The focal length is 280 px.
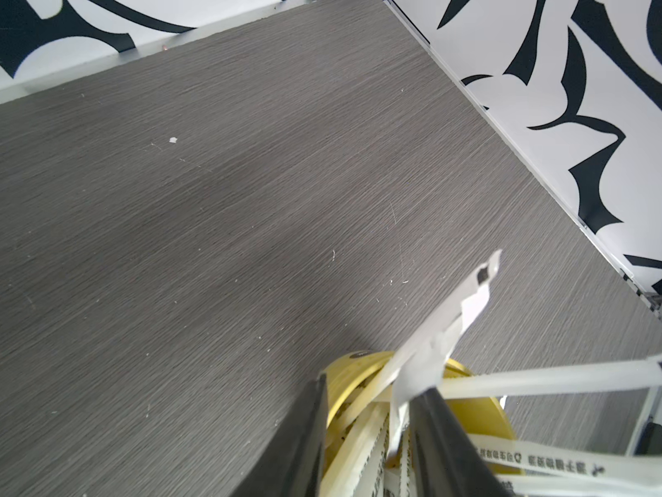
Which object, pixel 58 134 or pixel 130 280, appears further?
pixel 58 134

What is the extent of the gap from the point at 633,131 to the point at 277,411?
1.810 feet

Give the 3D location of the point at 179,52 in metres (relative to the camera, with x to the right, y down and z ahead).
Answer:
(-0.184, -0.227, 0.359)

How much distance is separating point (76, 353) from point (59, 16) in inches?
11.82

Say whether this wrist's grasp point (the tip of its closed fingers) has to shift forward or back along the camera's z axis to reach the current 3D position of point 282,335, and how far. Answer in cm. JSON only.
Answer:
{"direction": "forward", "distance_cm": 18.8}

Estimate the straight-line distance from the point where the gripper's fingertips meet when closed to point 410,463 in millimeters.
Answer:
24

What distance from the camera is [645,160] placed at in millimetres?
334

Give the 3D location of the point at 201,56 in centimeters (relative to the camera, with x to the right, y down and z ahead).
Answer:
(-16.1, -22.7, 36.3)

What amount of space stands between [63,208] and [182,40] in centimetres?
23.2

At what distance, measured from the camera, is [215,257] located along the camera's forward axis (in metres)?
0.296

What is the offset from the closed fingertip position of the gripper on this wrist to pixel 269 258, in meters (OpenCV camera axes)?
(-0.074, -0.038, 0.208)

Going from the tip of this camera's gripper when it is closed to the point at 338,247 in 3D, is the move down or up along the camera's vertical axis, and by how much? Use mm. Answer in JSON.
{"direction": "up", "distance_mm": 48}

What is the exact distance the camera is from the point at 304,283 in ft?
0.991

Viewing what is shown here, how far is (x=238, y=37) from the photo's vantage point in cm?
38.1

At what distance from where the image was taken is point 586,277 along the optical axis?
1.199 ft

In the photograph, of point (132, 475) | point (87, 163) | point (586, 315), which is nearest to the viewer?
point (132, 475)

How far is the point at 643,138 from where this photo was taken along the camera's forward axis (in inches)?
12.78

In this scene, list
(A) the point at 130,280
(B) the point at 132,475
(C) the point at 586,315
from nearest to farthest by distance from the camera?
(B) the point at 132,475 < (A) the point at 130,280 < (C) the point at 586,315

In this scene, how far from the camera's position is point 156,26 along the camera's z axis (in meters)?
0.348

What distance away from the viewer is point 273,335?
28.4cm

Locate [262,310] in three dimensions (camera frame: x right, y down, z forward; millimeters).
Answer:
(-65, 57, 288)

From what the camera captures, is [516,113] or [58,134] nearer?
[58,134]

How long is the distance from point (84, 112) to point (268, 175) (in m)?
0.192

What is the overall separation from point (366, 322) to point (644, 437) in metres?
0.383

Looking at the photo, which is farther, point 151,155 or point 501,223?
point 501,223

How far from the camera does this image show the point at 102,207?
0.964 ft

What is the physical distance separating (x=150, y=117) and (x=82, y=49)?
0.095m
